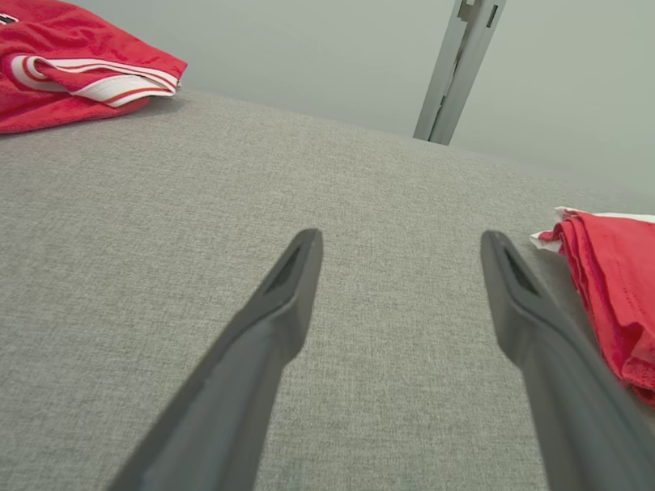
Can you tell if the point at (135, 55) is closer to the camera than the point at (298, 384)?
no
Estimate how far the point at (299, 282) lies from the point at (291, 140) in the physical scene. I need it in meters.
around 0.298 m
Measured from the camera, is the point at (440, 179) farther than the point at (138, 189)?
yes
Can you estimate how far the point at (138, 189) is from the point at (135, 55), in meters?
around 0.171 m
